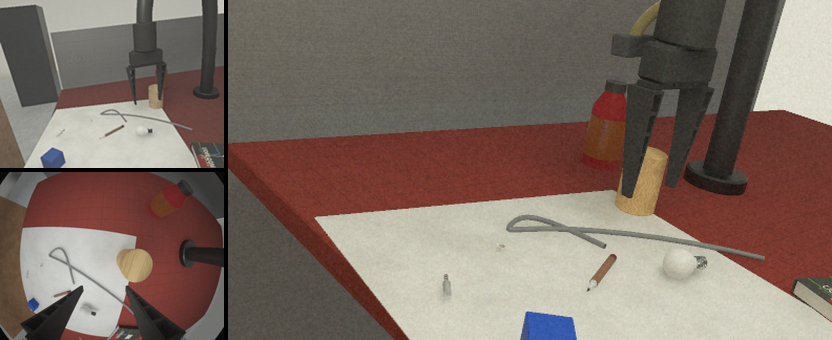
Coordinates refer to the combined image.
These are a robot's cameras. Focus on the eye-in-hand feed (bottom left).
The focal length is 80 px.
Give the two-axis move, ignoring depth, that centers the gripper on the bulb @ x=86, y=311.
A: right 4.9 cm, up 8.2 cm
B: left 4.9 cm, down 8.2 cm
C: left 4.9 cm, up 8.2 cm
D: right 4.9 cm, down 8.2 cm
B: left 4.9 cm, down 8.2 cm

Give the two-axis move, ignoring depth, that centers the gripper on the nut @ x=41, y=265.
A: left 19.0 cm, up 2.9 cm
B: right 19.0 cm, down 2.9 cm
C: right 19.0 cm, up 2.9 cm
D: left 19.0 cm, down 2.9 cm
A: left 19.0 cm, up 2.9 cm

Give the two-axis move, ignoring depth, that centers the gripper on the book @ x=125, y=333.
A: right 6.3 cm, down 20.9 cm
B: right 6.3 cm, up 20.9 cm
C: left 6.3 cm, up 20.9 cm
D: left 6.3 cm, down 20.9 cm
A: right 6.3 cm, down 20.9 cm

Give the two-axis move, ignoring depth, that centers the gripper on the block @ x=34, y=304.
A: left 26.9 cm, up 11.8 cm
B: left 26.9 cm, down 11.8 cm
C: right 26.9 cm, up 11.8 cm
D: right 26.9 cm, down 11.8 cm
B: left 26.9 cm, down 11.8 cm

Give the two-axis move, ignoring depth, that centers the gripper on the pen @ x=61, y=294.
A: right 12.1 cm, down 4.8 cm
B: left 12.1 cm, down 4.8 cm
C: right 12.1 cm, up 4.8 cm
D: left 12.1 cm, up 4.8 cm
B: left 12.1 cm, down 4.8 cm

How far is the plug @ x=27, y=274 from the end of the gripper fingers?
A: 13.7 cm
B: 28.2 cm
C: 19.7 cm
B: 28.2 cm

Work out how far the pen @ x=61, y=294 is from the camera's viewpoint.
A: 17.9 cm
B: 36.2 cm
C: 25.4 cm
A: 17.9 cm

